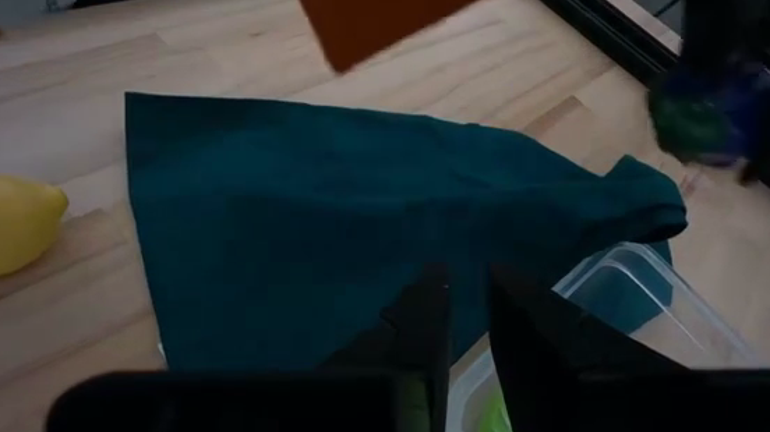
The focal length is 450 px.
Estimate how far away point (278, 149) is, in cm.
28.7
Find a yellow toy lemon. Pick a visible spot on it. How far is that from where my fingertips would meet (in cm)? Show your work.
Where the fingertips would meet: at (469, 284), depth ≈ 11.0 cm
Yellow toy lemon: at (23, 205), depth ≈ 19.4 cm
Ahead = object depth - fingertip depth = 19.4 - 11.0 = 8.4 cm
Right of the fingertips ≈ -18.6 cm
Down from the fingertips ≈ -1.9 cm
Straight-line distance = √(ahead² + right² + down²) = √(8.4² + (-18.6)² + (-1.9)²) = 20.5 cm
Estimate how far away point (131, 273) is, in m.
0.222
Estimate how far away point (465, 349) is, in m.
0.254
